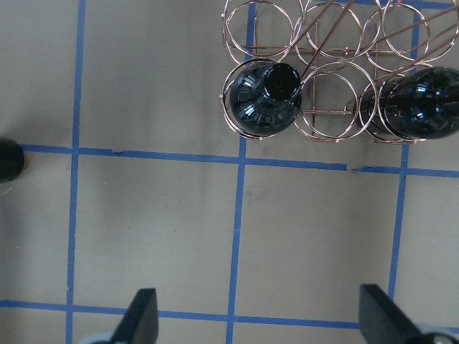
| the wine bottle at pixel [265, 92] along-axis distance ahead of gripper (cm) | 7.9 |
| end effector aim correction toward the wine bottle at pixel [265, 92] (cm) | 1.2 to the right / 10.7 up |
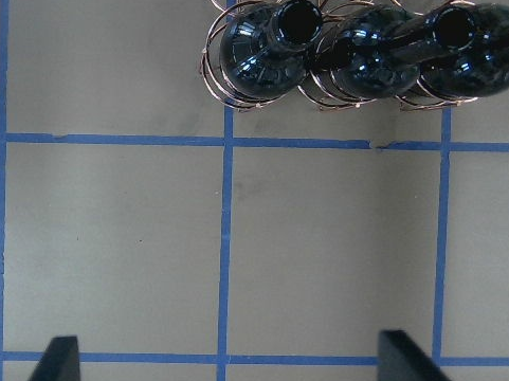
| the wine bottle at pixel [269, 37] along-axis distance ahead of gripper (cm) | 15.3 |
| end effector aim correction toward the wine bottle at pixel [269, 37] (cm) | 3.7 to the right / 12.3 up |
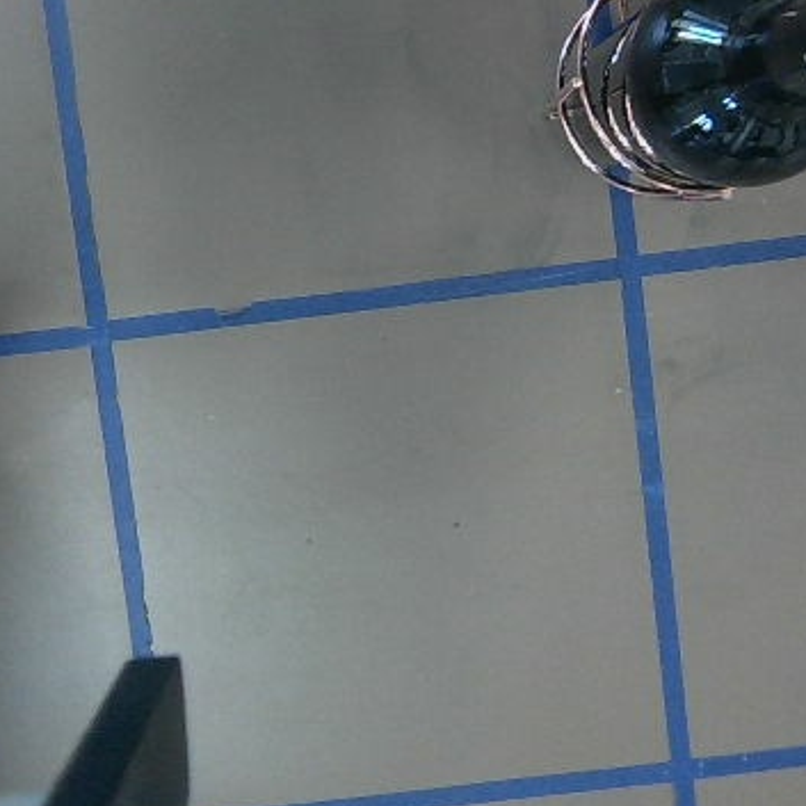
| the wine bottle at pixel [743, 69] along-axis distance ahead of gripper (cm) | 13.7 |
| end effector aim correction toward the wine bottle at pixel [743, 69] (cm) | 7.5 to the right / 10.5 up |
